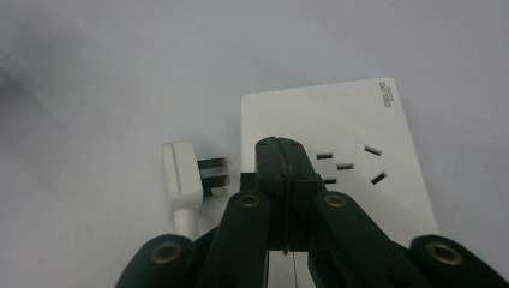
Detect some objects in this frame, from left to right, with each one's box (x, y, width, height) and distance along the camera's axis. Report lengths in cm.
- white power plug: [162, 142, 67, 99], 12.5 cm
- white wall socket: [241, 78, 197, 209], 13.0 cm

